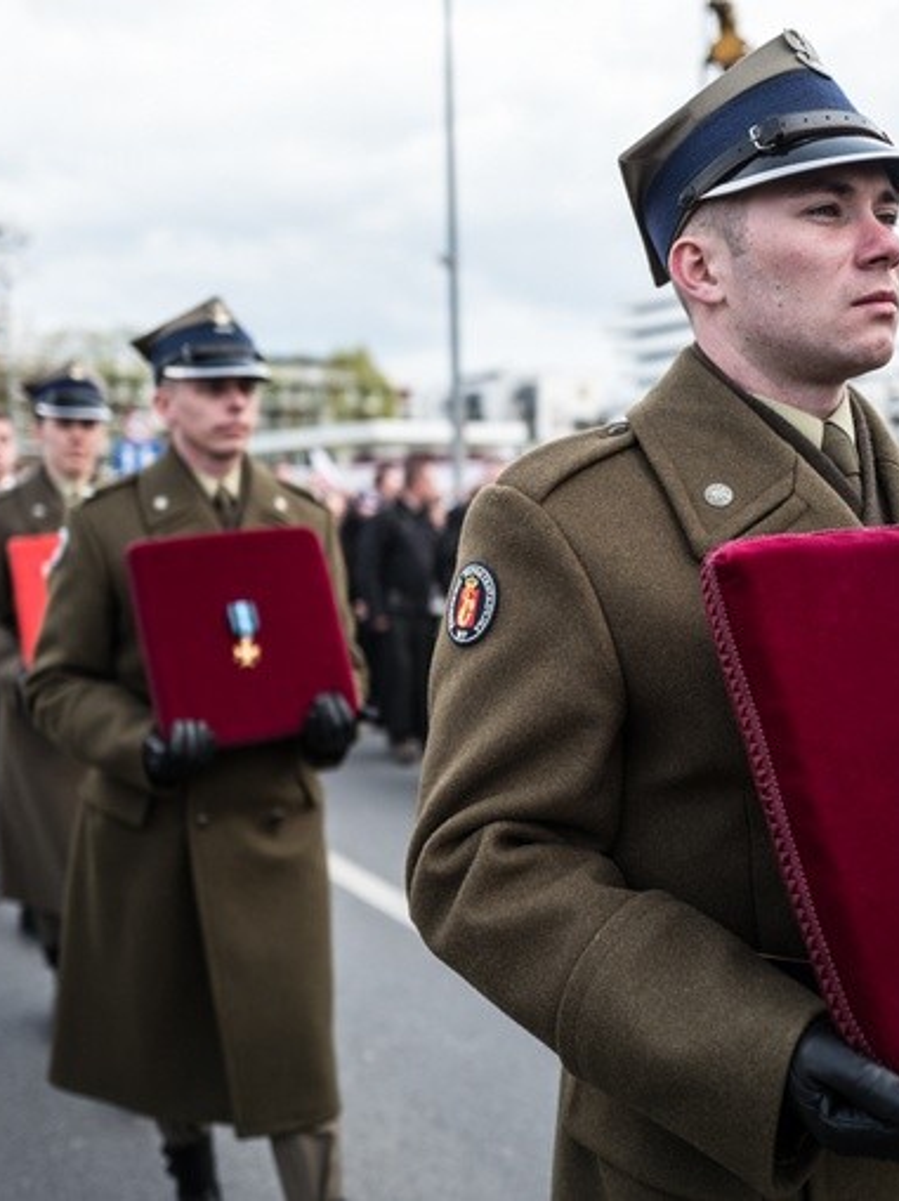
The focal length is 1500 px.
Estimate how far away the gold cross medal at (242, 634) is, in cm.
328.4
